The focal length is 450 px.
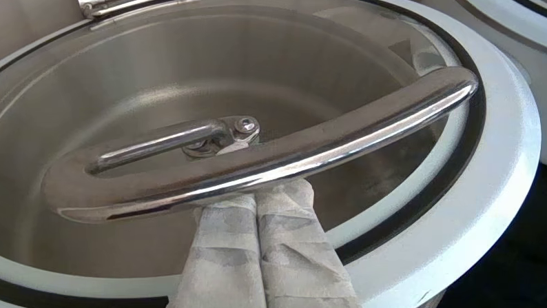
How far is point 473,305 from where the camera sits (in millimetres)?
350

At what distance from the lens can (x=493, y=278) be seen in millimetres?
366

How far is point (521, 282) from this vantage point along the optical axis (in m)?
0.36

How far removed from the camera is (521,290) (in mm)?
361

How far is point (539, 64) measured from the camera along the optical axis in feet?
1.20

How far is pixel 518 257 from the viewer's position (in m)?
0.38

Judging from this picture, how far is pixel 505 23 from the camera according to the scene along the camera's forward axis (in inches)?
14.64

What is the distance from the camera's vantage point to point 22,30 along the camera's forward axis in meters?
0.40

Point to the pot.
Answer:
(404, 297)
